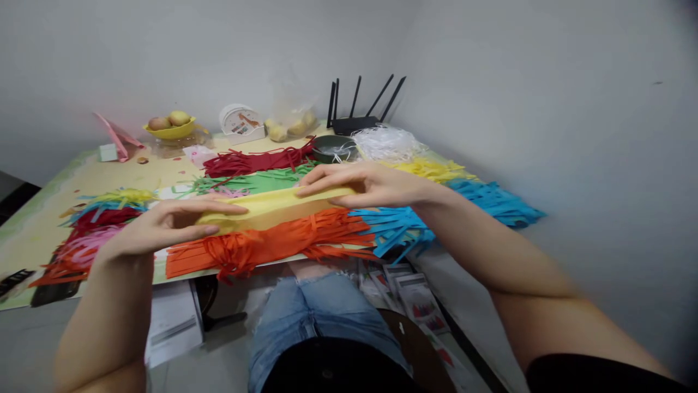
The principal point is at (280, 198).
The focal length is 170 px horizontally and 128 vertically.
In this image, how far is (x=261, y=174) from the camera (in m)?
0.593

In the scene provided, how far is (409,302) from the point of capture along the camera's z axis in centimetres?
88.8

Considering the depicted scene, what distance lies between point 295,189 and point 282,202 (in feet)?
0.088

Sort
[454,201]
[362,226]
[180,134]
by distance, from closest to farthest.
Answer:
[454,201]
[362,226]
[180,134]

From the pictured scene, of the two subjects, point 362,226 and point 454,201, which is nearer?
point 454,201

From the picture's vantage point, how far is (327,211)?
0.457 m

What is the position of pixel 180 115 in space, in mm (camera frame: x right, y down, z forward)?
(-379, -419, 658)

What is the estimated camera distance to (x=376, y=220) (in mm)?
429

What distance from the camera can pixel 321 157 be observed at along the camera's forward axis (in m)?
0.622

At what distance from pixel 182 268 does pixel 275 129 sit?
26.44 inches

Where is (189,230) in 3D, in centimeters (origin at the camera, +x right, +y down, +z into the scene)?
(-8.8, 4.2, 16.8)

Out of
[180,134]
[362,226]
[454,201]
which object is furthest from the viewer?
[180,134]

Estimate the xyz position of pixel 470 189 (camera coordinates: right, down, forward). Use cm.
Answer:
(50.5, -3.0, 46.0)

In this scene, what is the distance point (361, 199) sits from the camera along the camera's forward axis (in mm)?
176

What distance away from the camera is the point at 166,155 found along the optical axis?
2.414ft

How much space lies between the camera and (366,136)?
2.099 feet

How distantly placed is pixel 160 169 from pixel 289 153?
511 mm

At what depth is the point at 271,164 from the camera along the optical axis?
2.065 ft

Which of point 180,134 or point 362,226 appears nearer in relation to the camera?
point 362,226

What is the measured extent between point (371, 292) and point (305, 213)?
1.139 meters

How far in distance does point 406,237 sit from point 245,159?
57.6cm

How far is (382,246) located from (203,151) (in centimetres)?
73.1
